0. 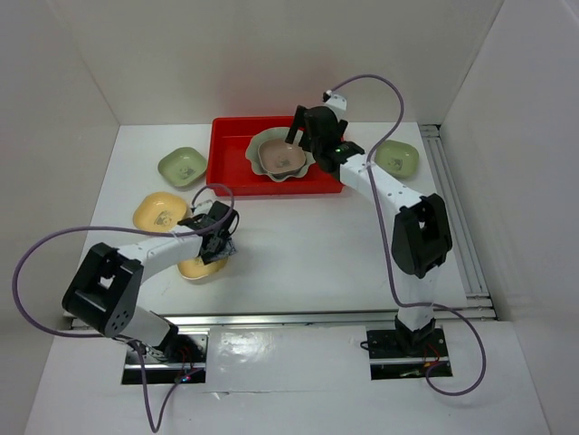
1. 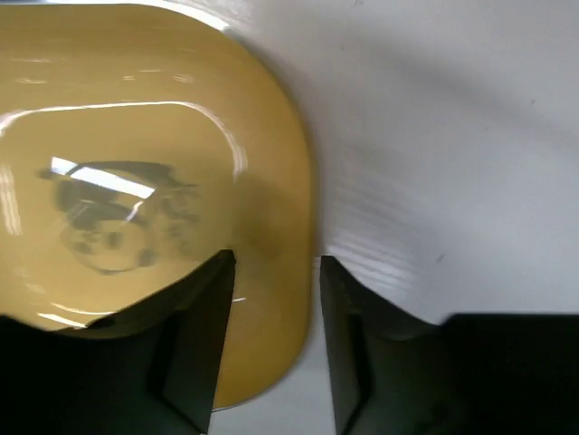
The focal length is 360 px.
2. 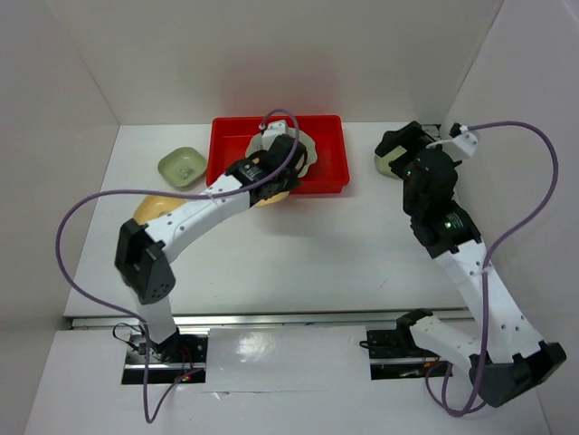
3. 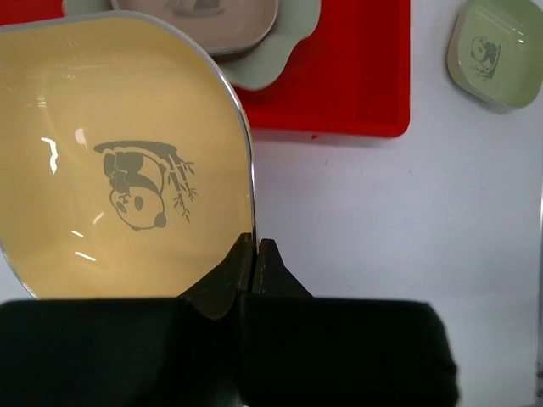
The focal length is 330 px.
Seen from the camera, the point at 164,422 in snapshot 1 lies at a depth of 7.4 centimetres.
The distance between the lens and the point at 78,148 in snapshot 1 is 12.6 centimetres.
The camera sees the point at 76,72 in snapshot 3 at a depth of 16.1 centimetres.
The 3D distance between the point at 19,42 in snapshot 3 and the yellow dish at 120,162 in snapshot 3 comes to 6.5 centimetres.
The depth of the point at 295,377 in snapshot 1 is 18.2 centimetres.
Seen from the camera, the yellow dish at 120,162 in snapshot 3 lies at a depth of 17.4 centimetres.
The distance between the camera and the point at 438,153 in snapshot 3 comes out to 42.7 centimetres.
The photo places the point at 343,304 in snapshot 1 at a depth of 9.0 centimetres.
